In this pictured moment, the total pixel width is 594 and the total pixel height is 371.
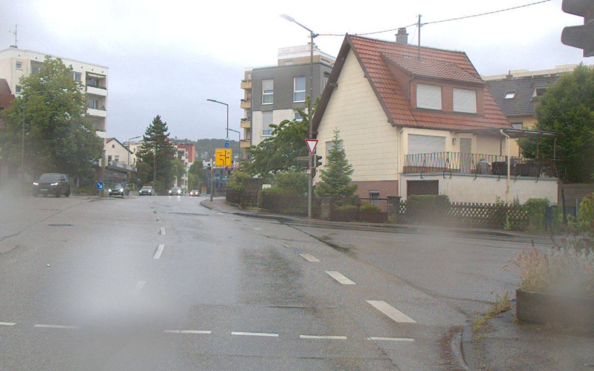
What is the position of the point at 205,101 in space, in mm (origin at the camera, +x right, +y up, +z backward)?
(-8278, 7325, -61706)

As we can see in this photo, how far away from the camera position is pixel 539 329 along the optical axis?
23.1ft

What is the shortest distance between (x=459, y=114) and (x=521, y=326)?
2929 centimetres

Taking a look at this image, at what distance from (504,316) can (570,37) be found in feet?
10.6

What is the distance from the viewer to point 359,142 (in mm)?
35623

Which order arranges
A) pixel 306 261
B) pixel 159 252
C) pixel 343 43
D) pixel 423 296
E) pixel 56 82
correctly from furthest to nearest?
pixel 56 82, pixel 343 43, pixel 159 252, pixel 306 261, pixel 423 296

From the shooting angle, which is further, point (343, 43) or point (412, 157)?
point (343, 43)

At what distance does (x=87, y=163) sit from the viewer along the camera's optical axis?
246 feet

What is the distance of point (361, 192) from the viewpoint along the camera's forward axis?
3545 centimetres

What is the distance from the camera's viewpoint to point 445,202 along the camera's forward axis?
90.9 ft

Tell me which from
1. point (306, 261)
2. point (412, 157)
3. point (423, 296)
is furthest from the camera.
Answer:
point (412, 157)

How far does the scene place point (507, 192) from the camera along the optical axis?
32.2 m

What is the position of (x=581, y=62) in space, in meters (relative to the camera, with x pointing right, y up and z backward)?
(17.04, 7.02, -41.55)

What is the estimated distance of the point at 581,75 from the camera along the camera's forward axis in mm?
41323

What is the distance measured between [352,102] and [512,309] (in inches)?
1130

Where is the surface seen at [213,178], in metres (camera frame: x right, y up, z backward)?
(-7.62, 0.64, -62.07)

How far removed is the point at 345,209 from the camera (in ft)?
103

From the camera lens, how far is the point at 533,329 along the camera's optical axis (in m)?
7.08

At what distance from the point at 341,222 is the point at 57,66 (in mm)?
52175

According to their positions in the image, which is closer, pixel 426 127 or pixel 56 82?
pixel 426 127

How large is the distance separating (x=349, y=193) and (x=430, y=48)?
11415 mm

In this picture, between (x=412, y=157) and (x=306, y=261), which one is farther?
(x=412, y=157)

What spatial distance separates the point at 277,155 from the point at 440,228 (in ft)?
57.2
